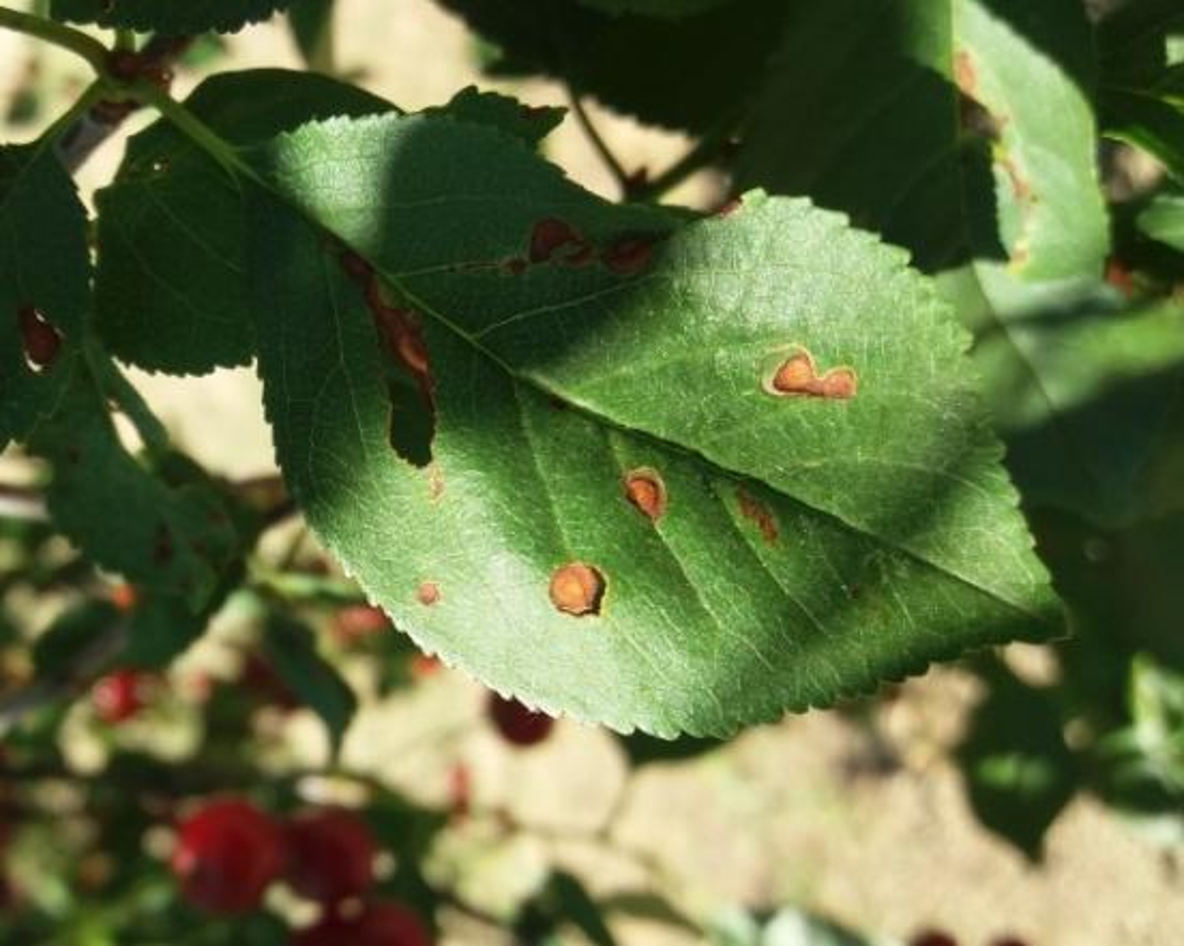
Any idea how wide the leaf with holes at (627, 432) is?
About 43 mm across.
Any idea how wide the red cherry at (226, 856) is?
About 16 mm across.
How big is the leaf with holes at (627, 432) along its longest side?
Maybe 68 mm.
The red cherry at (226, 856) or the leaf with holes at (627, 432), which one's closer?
The leaf with holes is the nearer one.
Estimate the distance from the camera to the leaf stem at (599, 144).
264 mm or so.
